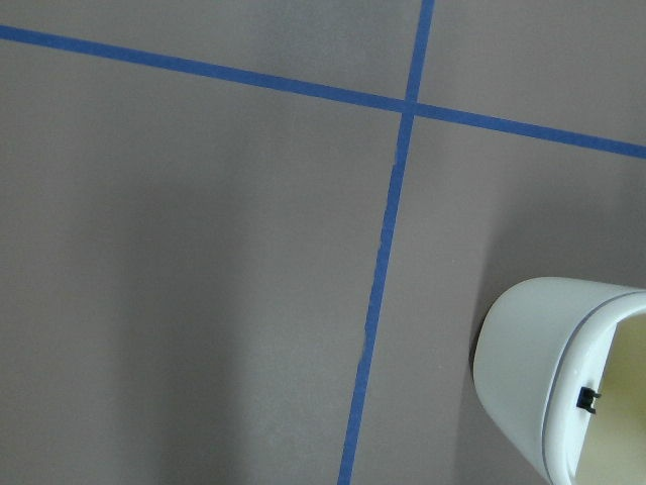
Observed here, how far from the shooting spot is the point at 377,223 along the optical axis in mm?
373

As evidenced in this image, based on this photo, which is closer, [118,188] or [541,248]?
[118,188]

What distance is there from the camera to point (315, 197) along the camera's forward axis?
14.51 inches

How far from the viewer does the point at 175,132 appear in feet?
1.180

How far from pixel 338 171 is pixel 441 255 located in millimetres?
107

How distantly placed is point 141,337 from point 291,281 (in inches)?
4.89

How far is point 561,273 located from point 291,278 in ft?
0.730

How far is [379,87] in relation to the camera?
14.51 inches

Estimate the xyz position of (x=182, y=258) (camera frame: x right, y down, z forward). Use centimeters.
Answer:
(-11.1, 1.3, 36.4)

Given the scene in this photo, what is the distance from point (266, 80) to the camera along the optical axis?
0.363 m

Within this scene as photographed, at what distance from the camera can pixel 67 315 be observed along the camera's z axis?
0.360m

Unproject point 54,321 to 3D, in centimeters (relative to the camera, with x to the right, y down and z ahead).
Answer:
(-20.8, 6.2, 35.9)

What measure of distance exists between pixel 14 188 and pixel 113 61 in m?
0.122

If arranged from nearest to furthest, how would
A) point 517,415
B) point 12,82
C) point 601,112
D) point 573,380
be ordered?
point 573,380, point 517,415, point 12,82, point 601,112

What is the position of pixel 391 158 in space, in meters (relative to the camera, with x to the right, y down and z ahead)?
(0.053, -0.066, 0.371)

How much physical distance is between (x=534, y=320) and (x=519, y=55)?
215 millimetres

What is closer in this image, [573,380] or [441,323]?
[573,380]

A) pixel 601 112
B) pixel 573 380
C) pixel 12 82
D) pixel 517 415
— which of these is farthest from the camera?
pixel 601 112

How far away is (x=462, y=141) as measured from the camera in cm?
37.5

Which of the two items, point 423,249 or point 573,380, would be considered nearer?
point 573,380

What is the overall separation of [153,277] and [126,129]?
115 mm

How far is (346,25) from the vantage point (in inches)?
14.37

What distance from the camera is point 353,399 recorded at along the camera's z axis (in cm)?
37.7
